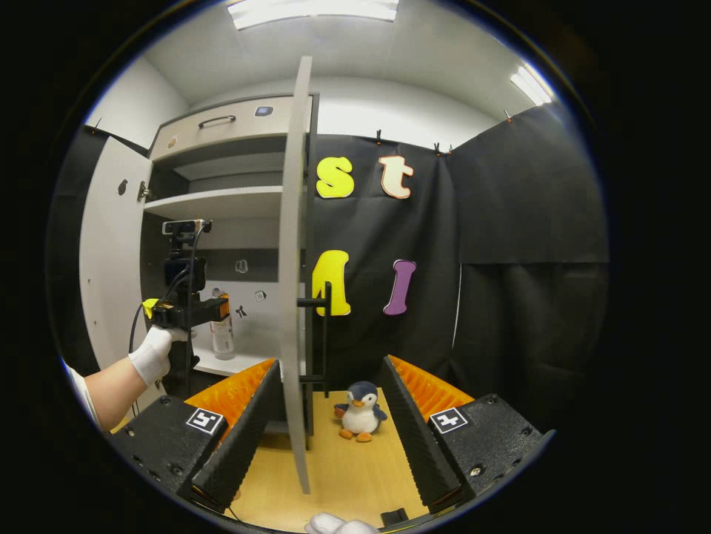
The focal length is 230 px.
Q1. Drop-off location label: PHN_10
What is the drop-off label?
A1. The drop-off label is PHN_10.

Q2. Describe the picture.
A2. A fisheye view shows black and orange gripper jaws near a plush penguin on a wooden surface, with an open cabinet, a gloved hand holding a device, and colourful letters on a black curtain.

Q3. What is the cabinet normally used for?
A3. storing things

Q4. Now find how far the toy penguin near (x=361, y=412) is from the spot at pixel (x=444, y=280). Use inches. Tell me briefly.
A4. Approximately 30.5 inches.

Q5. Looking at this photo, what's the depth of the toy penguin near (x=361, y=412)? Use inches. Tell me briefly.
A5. Estimated at 21.0 inches.

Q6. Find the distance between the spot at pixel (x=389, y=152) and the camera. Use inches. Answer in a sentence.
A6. Its depth is about 37.3 inches.

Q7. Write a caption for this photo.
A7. A gripper reaches toward a plush penguin beside an open cabinet.

